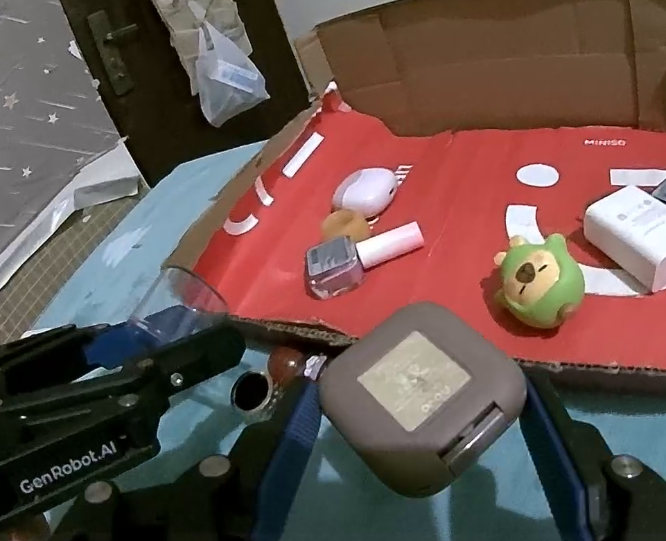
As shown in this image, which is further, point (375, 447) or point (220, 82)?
point (220, 82)

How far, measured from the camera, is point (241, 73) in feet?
3.81

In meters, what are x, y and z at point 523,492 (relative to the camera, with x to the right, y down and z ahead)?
(0.072, 0.090, 0.141)

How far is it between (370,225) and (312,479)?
0.615 feet

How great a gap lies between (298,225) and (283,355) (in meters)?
0.14

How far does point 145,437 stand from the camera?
4.39 inches

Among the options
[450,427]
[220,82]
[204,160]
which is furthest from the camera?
[220,82]

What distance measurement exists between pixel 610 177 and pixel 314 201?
9.16 inches

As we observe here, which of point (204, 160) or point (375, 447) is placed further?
point (204, 160)

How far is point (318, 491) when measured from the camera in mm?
179

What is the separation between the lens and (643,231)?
0.572 feet

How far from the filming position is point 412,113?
384 millimetres

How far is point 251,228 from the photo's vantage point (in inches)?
12.72

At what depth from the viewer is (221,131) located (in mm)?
1302

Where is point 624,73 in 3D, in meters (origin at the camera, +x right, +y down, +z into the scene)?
(0.223, -0.162, 0.252)

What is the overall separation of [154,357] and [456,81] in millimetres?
327

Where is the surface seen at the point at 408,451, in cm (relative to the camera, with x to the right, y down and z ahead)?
(1.7, 4.4, 9.6)

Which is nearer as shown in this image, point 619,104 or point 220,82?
point 619,104

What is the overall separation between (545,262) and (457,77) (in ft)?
0.76

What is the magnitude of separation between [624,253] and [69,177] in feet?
3.56

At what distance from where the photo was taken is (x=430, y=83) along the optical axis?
352 millimetres

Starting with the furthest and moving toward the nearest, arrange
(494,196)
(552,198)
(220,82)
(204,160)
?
1. (220,82)
2. (204,160)
3. (494,196)
4. (552,198)

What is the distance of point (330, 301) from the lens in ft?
0.88
